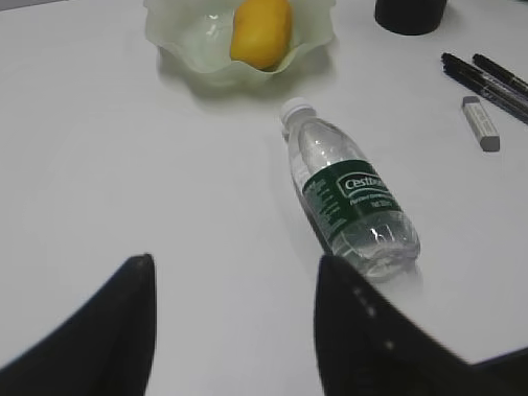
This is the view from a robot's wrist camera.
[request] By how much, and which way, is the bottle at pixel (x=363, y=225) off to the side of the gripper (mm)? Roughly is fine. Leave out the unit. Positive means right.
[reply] 94
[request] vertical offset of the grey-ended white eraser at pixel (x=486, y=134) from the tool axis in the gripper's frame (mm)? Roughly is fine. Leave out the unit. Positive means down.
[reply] 74
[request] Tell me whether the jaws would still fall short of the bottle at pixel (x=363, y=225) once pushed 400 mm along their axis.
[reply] Nope.
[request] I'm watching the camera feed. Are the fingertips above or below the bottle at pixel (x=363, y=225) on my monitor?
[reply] Below.
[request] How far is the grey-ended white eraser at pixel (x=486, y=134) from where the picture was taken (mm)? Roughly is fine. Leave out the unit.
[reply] 466
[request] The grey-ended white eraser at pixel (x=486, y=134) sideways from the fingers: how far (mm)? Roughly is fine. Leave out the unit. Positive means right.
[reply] 232
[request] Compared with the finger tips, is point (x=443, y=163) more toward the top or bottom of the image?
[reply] Top.
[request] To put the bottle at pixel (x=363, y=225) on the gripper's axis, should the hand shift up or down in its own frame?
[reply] down
